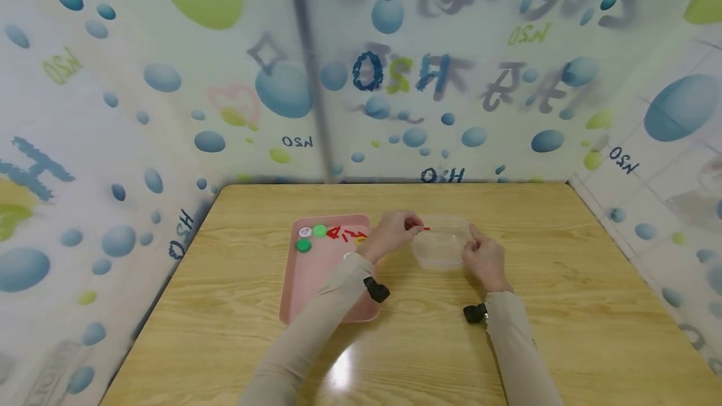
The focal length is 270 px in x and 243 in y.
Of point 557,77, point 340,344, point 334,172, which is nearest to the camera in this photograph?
point 340,344

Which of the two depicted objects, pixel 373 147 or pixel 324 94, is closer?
pixel 324 94

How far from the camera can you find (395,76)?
563 millimetres

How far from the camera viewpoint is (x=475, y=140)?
26.34 inches

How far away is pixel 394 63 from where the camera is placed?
0.543 meters

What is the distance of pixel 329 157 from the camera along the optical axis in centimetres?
72.6

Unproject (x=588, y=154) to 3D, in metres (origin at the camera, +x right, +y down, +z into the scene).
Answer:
(0.567, -0.137, 0.685)

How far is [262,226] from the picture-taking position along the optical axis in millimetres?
678

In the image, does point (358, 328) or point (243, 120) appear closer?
point (358, 328)

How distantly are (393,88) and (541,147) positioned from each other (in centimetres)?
40.5

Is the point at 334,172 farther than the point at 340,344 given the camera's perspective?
Yes

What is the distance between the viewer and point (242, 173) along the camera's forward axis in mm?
749

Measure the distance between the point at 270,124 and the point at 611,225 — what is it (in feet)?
2.764

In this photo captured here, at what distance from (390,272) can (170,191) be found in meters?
0.533

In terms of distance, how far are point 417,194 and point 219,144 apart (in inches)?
21.20

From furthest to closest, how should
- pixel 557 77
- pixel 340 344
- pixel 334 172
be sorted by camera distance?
pixel 334 172 > pixel 557 77 > pixel 340 344

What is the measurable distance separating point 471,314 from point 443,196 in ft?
1.163

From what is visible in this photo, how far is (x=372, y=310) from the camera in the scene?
509 millimetres

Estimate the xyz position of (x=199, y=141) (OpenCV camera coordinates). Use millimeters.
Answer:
(-412, -166, 659)

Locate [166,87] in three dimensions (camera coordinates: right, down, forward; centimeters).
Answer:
(-41.0, -26.1, 54.8)

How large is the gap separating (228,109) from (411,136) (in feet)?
1.434

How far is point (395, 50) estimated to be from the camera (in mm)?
525

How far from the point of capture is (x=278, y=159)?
721 millimetres
